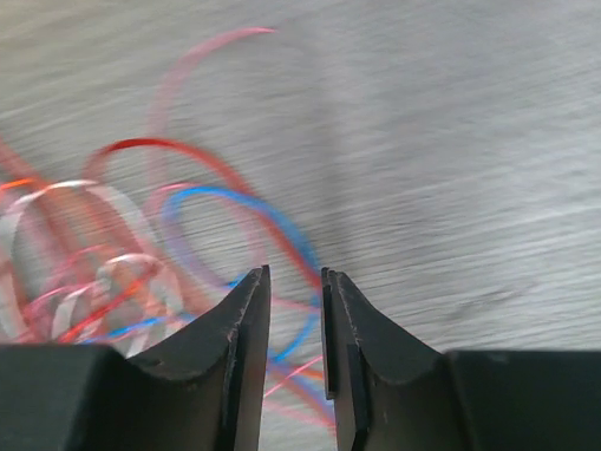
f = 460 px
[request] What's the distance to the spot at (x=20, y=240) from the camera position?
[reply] 0.234 m
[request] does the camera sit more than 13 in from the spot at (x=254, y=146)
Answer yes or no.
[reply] no
